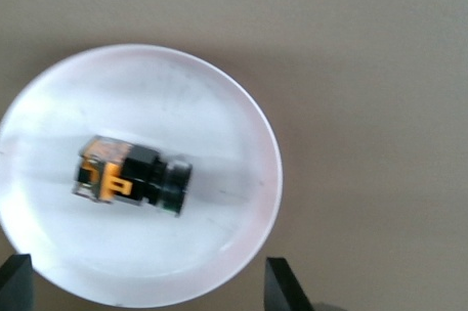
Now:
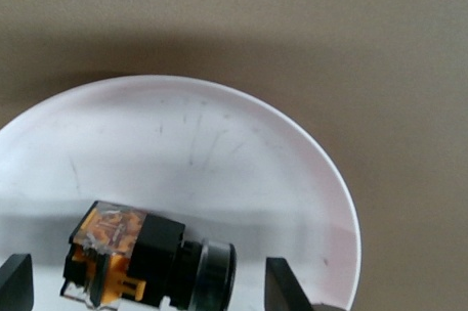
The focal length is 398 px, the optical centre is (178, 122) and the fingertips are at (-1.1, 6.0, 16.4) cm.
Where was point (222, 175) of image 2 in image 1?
[185, 118]
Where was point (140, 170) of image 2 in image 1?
[128, 113]
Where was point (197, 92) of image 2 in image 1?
[168, 58]
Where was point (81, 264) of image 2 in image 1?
[88, 171]
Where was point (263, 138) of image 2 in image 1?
[215, 92]
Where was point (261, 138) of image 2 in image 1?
[213, 92]
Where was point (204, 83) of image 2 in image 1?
[173, 52]
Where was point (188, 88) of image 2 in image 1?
[162, 55]
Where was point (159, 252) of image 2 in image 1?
[140, 163]
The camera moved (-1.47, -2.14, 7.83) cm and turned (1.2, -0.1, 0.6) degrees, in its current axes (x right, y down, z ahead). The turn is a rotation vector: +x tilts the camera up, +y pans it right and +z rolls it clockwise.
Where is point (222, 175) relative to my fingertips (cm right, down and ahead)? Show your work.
In image 1: (185, 118)
Lens distortion: small
Corrected for the turn = (185, 118) rotated by (-1.2, 0.1, -0.6) degrees = (186, 126)
Shift in y = 126 - 175 = -49 px
Pixels from centre = 126 - 122 = 4 px
Depth = (focal length · move down - pixels from centre · move ahead) / shift = (398 · (-2.14) - 4 · 7.83) / (-49) = (-851.72 - 31.32) / (-49) = -883.04 / (-49) = 18.0 cm
Right of the camera = (x - centre x) · depth / focal length = (222 - 178) · 18.0 / 398 = 2.0 cm
Down from the camera = (y - centre y) · depth / focal length = (175 - 122) · 18.0 / 398 = 2.4 cm
From the fingertips = (right, down, depth) - fingertips = (2.0, 2.4, 18.0) - (-1.1, 6.0, 16.4) = (3.1, -3.6, 1.6) cm
Is that point where the fingertips would close? no
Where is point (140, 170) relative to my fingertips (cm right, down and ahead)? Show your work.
In image 1: (128, 113)
Lens distortion: small
Corrected for the turn = (128, 113) rotated by (-1.2, 0.1, -0.6) degrees = (129, 122)
Shift in y = 122 - 170 = -48 px
Pixels from centre = 122 - 122 = 0 px
Depth = (focal length · move down - pixels from centre · move ahead) / shift = (398 · (-2.14) - 0 · 7.83) / (-48) = (-851.72 - 0) / (-48) = -851.72 / (-48) = 17.7 cm
Right of the camera = (x - centre x) · depth / focal length = (140 - 178) · 17.7 / 398 = -1.7 cm
Down from the camera = (y - centre y) · depth / focal length = (170 - 122) · 17.7 / 398 = 2.1 cm
From the fingertips = (right, down, depth) - fingertips = (-1.7, 2.1, 17.7) - (-1.1, 6.0, 16.4) = (-0.6, -3.9, 1.3) cm
Is that point where the fingertips would close? no
